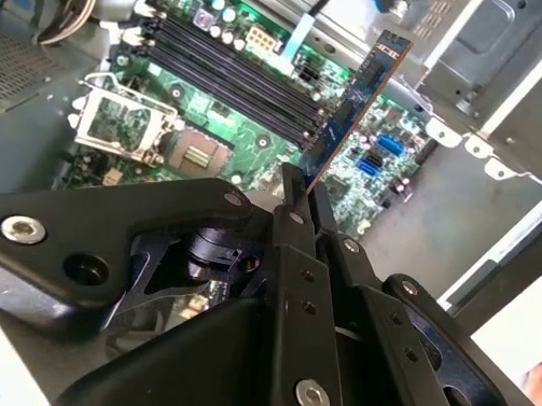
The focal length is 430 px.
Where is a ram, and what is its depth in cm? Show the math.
Location: (352, 112)
Edge pixels: (309, 174), (398, 36)
Size in the image = sqrt((398 - 309)^2 + (174 - 36)^2) = 164 px
True size: about 5.4 cm
Depth = focal length * true size / size in the image = 430 * 5.4 / 164 = 14.2 cm
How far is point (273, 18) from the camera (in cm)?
30.1
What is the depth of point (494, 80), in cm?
32.0
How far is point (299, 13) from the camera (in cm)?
30.4
